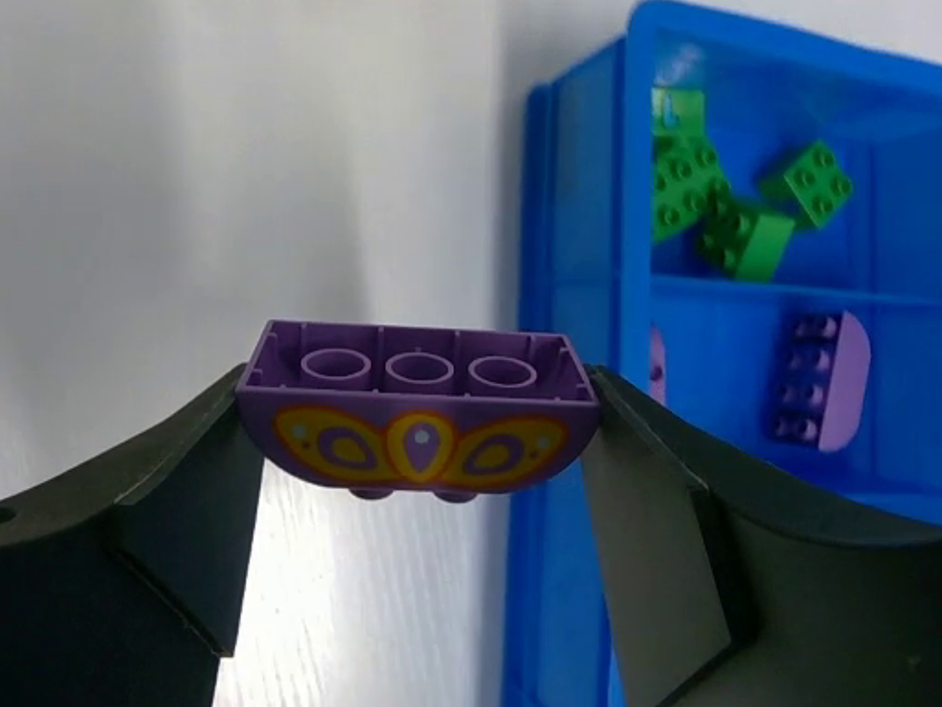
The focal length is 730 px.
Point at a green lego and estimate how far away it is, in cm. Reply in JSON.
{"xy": [812, 182], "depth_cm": 32.9}
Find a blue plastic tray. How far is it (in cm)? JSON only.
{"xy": [913, 256], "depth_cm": 33.0}
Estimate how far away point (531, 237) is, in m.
0.30
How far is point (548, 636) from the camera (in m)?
0.26
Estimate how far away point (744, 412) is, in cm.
33.6
